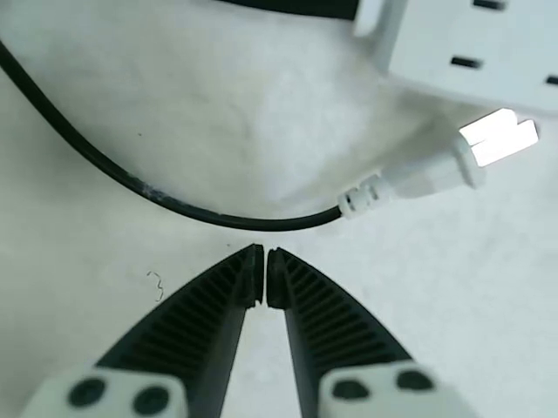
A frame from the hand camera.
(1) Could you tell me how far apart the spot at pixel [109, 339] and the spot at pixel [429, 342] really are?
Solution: 14.0 centimeters
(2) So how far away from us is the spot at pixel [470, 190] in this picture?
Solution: 13.3 centimeters
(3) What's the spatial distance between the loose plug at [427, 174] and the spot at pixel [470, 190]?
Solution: 2.3 centimeters
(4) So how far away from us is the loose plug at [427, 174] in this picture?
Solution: 12.0 centimeters
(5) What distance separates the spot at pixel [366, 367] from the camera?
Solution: 8.1 centimeters
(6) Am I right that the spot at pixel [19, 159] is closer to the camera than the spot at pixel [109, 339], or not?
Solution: yep
